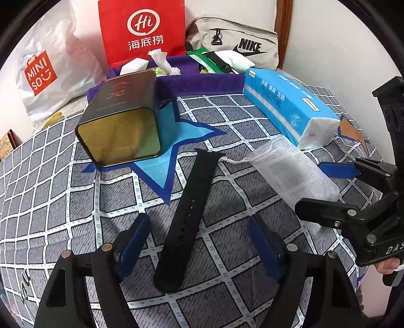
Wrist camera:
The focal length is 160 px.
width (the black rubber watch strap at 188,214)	21 mm
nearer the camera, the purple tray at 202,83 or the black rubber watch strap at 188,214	the black rubber watch strap
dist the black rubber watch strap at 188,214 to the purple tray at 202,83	211 mm
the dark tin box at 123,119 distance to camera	113 mm
